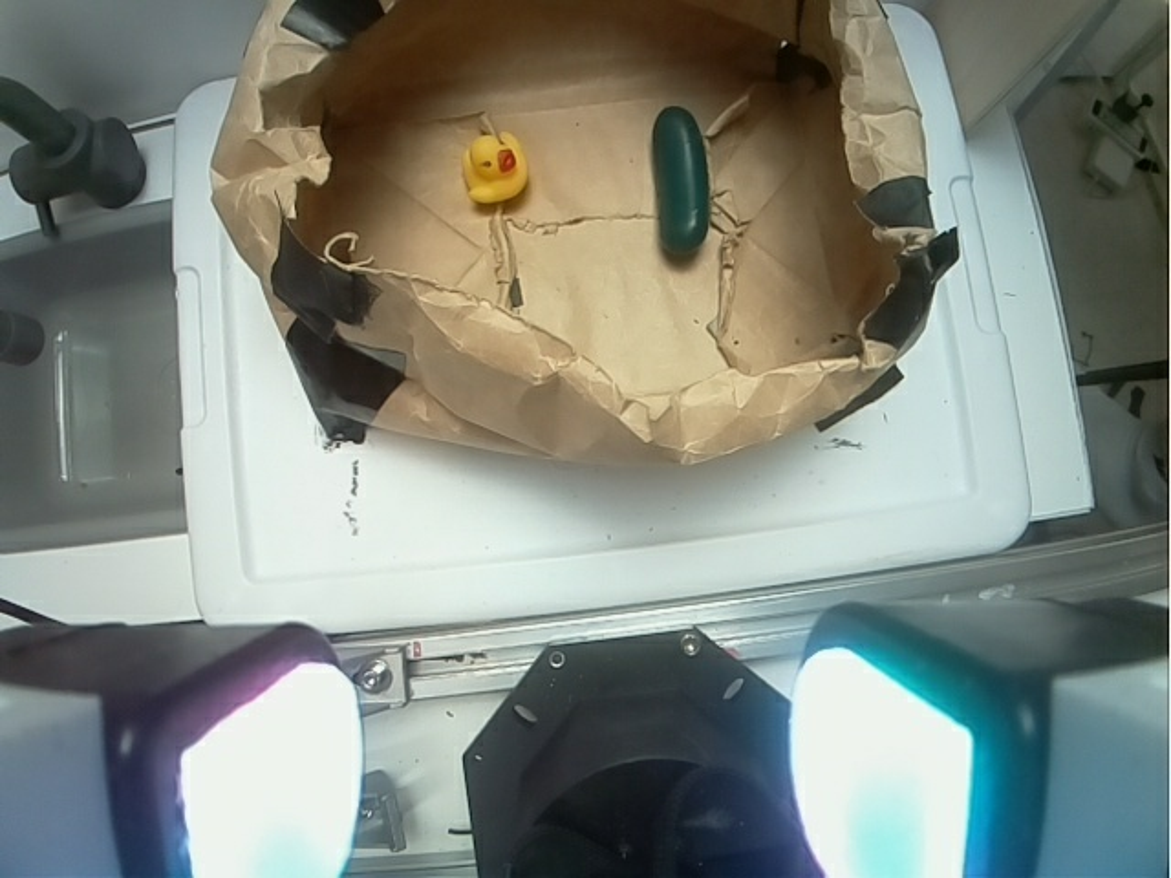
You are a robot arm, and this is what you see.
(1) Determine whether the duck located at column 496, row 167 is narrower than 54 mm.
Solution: Yes
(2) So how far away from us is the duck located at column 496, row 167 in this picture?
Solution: 0.289 m
